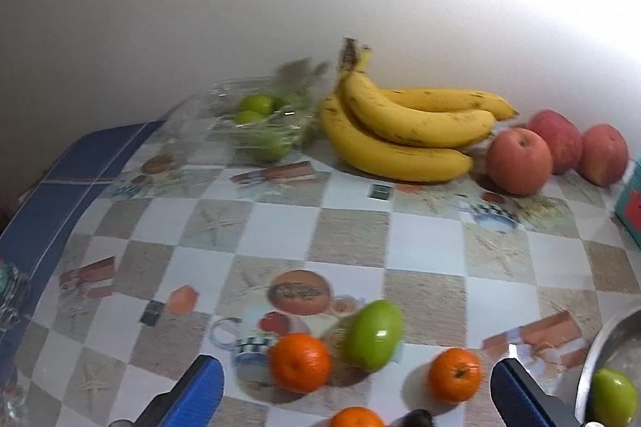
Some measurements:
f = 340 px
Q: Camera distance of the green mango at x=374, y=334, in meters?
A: I'd say 0.209 m.
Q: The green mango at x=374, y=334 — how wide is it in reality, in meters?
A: I'd put it at 0.033 m.
